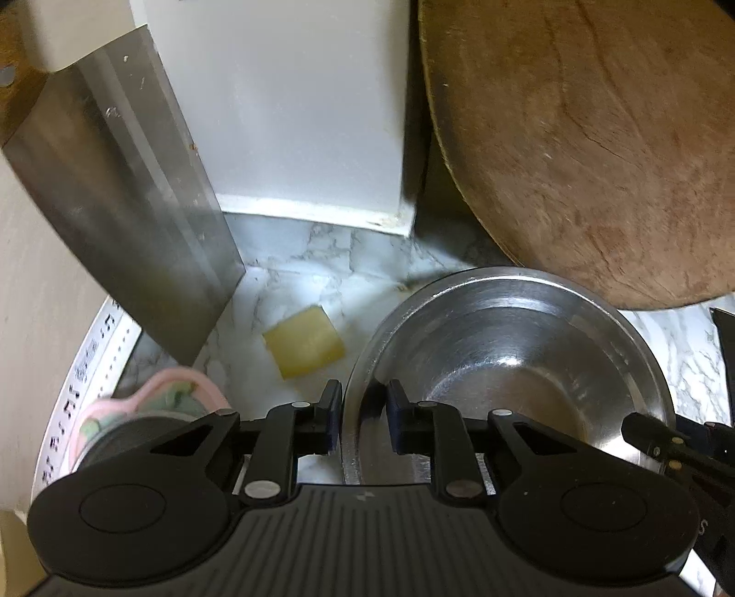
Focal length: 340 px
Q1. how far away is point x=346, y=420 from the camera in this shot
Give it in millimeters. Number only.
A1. 138

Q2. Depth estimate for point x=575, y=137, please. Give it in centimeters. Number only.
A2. 12.3

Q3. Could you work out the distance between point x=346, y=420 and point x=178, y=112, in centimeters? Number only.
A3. 18.1

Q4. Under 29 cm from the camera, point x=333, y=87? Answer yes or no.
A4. Yes.

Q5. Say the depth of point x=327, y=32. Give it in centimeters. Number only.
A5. 11.9

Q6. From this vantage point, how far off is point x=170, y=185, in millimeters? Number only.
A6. 164

